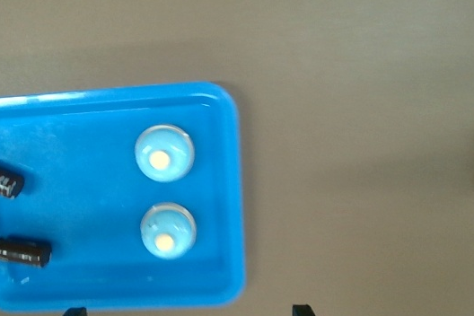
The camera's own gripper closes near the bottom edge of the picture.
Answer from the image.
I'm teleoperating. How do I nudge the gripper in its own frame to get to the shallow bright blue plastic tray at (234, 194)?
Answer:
3.7 cm right, 2.5 cm up, 22.2 cm forward
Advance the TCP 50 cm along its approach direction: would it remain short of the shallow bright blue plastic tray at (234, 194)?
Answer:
no
